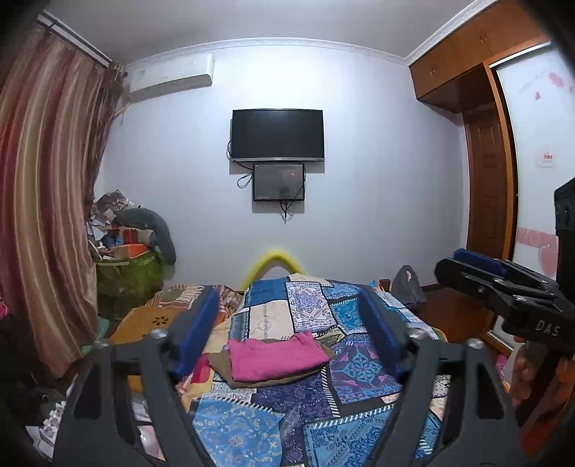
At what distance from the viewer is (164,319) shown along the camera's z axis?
81.1cm

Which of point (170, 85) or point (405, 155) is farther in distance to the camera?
point (405, 155)

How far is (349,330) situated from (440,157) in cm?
216.6

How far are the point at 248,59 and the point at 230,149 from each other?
3.088 feet

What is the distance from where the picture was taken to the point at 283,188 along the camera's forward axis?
1681 mm

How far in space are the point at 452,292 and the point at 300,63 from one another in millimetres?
2867

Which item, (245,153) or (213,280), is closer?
(245,153)

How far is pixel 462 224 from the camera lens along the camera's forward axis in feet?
6.536

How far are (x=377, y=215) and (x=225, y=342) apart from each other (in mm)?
1639

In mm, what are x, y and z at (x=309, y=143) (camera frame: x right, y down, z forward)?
(172, -704, 1653)

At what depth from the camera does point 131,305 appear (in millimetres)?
1345

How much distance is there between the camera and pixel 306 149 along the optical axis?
1658 millimetres

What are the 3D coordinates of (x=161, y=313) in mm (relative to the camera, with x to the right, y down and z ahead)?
(-589, 381, 855)

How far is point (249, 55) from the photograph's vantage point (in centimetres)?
153.5

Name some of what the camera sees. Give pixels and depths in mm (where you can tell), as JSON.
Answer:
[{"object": "patchwork bed cover", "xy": [287, 414], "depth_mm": 351}, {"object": "wardrobe", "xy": [485, 161]}, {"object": "folded brown garment", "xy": [223, 367], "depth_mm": 523}, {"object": "TV", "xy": [277, 134], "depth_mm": 1618}]

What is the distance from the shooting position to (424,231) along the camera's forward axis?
194.5 cm

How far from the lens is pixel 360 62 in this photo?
1625 mm
